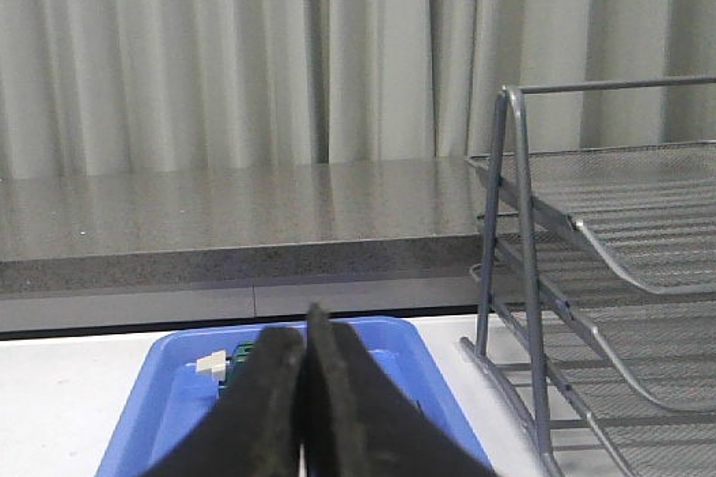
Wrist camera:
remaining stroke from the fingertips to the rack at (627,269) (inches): 9.7
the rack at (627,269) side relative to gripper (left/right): right
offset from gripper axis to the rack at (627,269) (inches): right by 7.4 / down by 3.5
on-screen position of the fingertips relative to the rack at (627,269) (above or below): below
